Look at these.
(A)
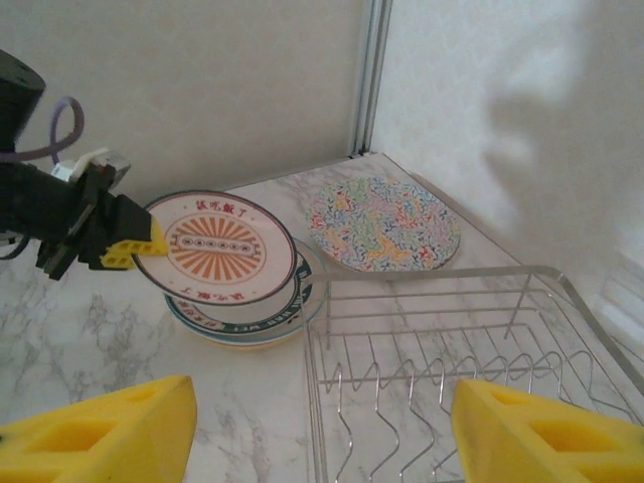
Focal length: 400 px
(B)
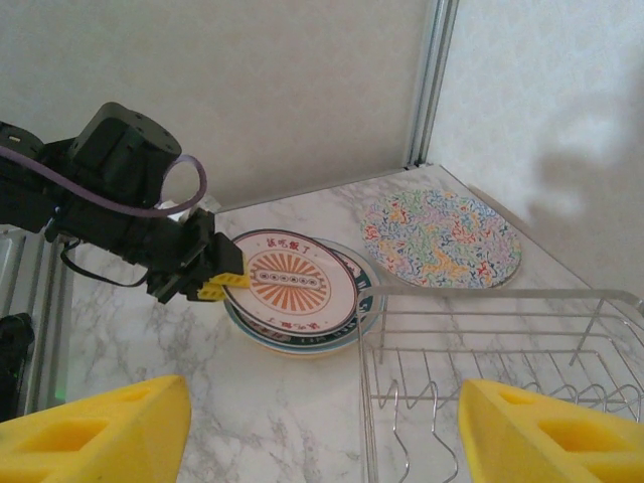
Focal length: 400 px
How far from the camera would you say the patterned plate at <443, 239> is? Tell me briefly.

Approximately 642 millimetres.

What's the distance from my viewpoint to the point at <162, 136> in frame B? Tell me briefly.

348 millimetres from the camera.

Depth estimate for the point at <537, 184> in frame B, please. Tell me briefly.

Estimated at 621 millimetres.

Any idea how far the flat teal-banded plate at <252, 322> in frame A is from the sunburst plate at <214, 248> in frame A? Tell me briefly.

Around 96 millimetres.

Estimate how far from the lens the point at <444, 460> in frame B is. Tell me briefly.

Looks like 397 millimetres.

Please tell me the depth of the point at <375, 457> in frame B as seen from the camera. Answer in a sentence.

That's 399 millimetres.

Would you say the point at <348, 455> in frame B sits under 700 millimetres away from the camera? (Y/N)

Y

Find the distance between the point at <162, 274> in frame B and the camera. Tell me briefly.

400 millimetres, roughly.

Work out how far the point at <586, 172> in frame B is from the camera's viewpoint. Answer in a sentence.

The camera is 540 millimetres from the point at <586, 172> in frame B.

